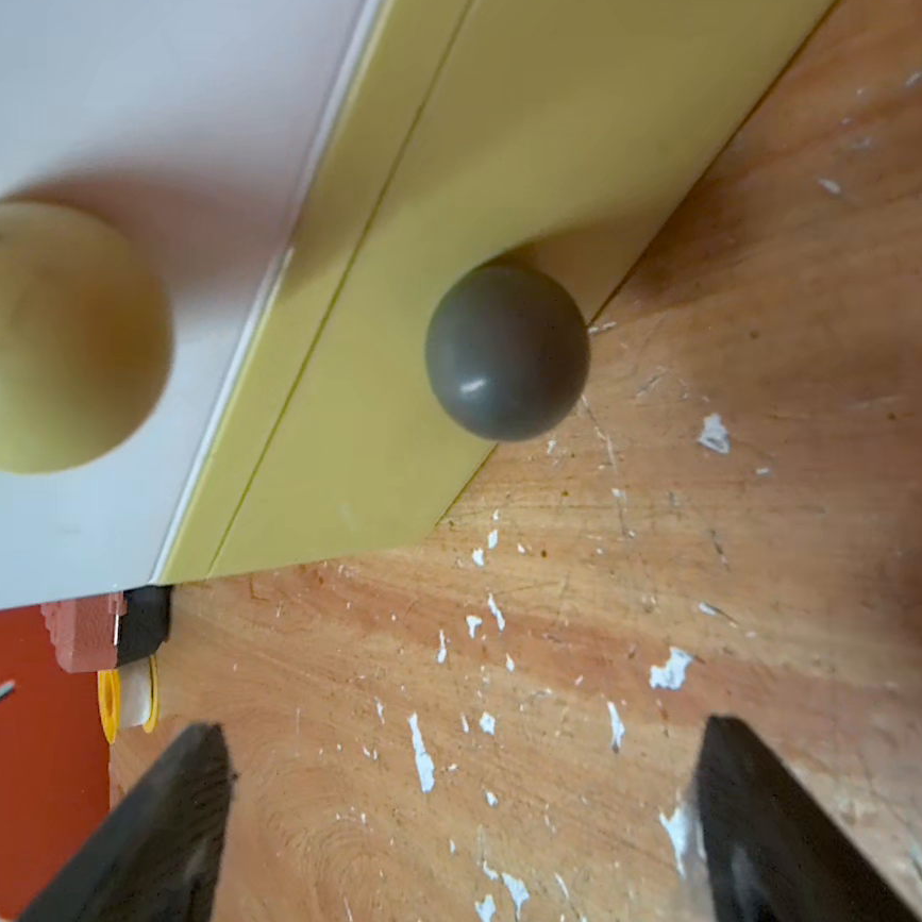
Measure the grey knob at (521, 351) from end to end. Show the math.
Actual span ≈ 2.8 cm
Opposite edges: (425, 351), (588, 351)
Span in pixels = 588 - 425 = 163 px
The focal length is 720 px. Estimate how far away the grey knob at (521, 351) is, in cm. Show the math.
Distance from the camera = focal length · actual span / span in pixels = 720 · 2.8 / 163 = 12.4 cm
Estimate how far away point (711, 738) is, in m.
0.091
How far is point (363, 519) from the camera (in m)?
0.179
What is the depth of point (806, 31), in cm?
11.6
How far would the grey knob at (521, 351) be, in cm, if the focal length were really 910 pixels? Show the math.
Distance from the camera = focal length · actual span / span in pixels = 910 · 2.8 / 163 = 15.6 cm
